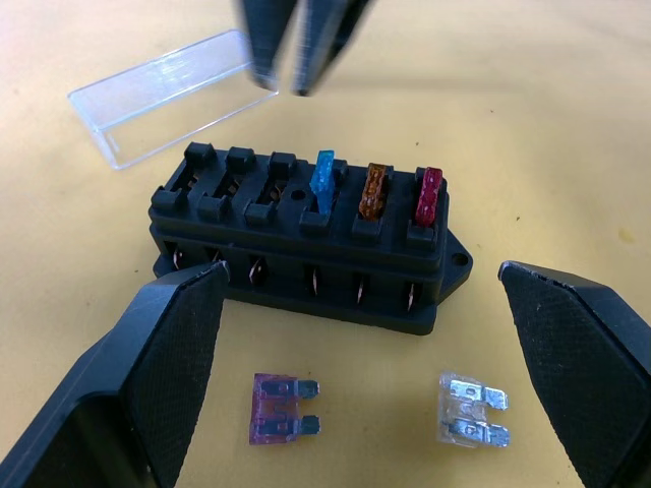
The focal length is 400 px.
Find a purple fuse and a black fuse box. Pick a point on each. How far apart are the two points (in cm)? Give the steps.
Purple fuse: at (280, 422), depth ≈ 11.3 cm
Black fuse box: at (304, 244), depth ≈ 12.5 cm
Gap in the image plane ≈ 5.1 cm
Depth gap = 12.5 − 11.3 = 1.2 cm
Total distance = √(gap in the image plane² + depth gap²) = √(5.1² + 1.2²) = 5.2 cm
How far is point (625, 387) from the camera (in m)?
0.060
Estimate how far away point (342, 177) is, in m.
0.137
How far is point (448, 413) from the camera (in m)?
0.114
